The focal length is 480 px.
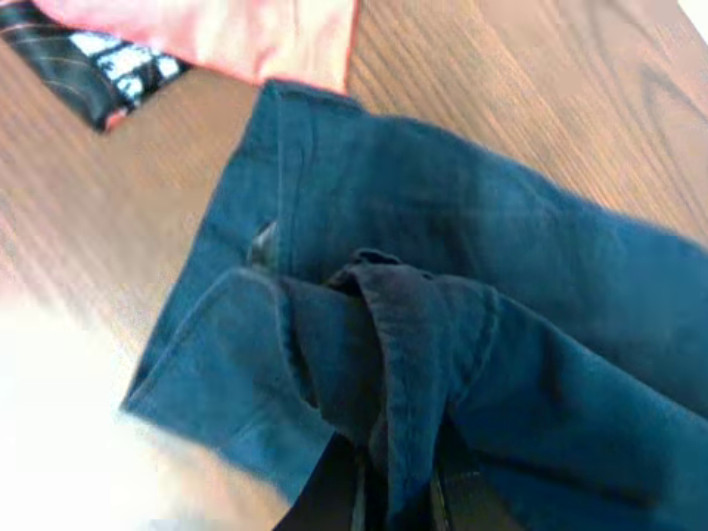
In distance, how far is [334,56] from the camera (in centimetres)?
26.6

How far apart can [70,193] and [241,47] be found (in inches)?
4.24

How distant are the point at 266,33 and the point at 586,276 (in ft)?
0.818

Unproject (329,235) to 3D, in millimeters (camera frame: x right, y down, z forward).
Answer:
(-13, -16, 264)

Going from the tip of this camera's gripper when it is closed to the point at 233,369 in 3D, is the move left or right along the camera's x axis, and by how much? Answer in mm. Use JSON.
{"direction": "left", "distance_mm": 63}

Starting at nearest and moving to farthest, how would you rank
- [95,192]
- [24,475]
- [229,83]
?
[24,475] → [95,192] → [229,83]

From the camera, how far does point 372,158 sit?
27.7 cm

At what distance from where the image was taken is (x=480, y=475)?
0.065 metres

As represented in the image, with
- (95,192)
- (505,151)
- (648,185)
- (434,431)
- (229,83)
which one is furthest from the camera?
(648,185)

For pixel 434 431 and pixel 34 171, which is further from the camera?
pixel 34 171

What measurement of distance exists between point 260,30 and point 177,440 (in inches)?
8.02

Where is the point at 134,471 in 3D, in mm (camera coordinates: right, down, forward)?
(-100, 94, 227)

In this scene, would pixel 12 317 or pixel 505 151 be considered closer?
pixel 12 317

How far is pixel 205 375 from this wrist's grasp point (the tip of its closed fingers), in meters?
0.156

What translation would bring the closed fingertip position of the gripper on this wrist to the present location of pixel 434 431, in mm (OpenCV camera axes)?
(6, -6, -15)

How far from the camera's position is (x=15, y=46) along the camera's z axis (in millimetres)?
233

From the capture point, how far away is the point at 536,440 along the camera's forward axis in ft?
0.725

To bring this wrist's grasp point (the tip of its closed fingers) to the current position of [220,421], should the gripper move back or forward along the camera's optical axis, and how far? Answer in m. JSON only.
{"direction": "forward", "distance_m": 0.137}

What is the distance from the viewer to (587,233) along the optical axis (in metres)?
0.320

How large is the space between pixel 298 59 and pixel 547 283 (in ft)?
0.669

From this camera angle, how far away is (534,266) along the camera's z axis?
0.997 feet

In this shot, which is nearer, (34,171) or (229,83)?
(34,171)

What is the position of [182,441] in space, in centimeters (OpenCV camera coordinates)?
(-8.1, 8.4, 23.5)

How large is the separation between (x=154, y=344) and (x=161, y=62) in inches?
5.44

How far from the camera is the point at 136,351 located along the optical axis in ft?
0.772

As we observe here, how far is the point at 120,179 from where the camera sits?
24.5 centimetres

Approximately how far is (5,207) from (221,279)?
99mm
